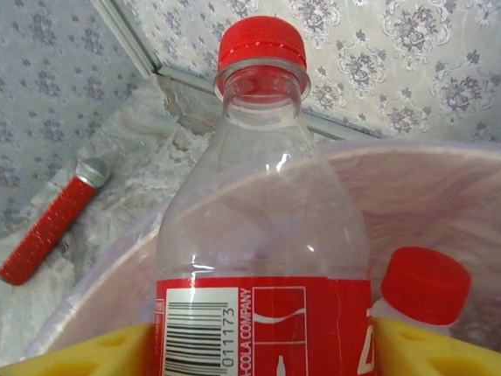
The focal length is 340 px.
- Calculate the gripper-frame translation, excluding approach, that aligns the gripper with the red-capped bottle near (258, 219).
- Left by 0.001 m, up by 0.036 m
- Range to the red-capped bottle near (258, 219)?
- Roughly 0.080 m
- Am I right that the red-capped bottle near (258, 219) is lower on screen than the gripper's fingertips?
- No
